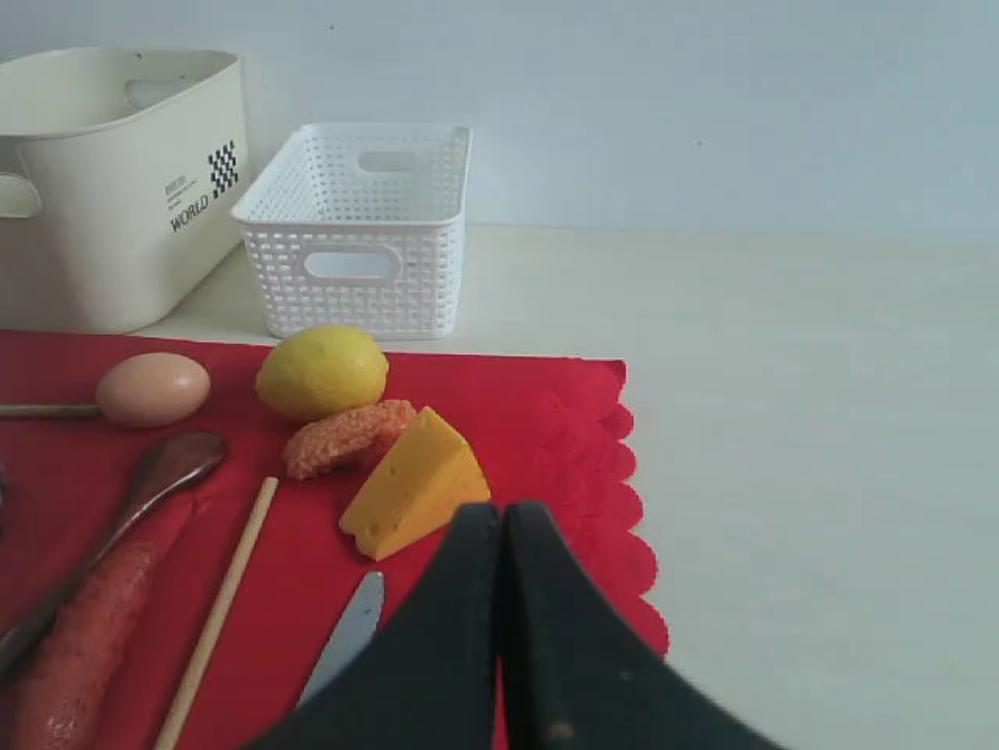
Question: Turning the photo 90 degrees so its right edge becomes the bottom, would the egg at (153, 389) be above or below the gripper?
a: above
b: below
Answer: a

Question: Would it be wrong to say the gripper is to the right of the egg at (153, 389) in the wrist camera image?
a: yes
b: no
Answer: b

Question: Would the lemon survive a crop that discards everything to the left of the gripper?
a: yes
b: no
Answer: b

